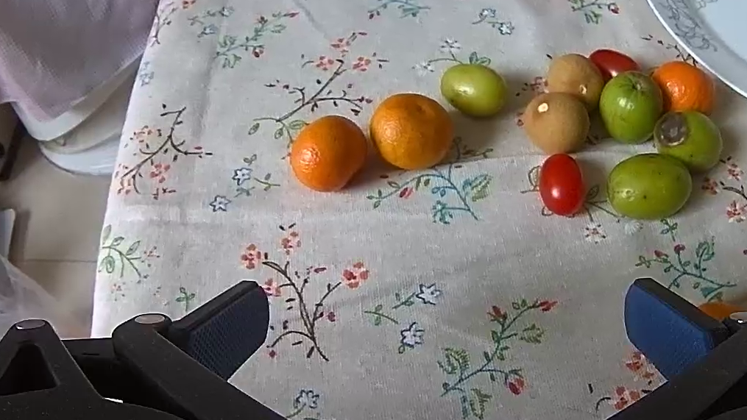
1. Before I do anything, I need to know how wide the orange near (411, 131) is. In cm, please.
Maybe 3.4 cm.
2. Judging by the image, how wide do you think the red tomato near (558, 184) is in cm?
Roughly 1.8 cm.
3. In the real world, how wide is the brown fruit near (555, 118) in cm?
The brown fruit near (555, 118): about 2.8 cm.
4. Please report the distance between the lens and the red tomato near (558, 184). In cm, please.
Close to 21.8 cm.
